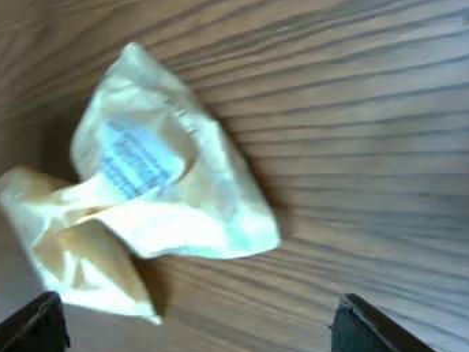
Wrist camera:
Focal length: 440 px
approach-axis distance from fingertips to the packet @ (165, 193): 11 centimeters
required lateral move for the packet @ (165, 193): left
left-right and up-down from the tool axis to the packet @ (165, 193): 2 centimeters left / 3 centimeters down
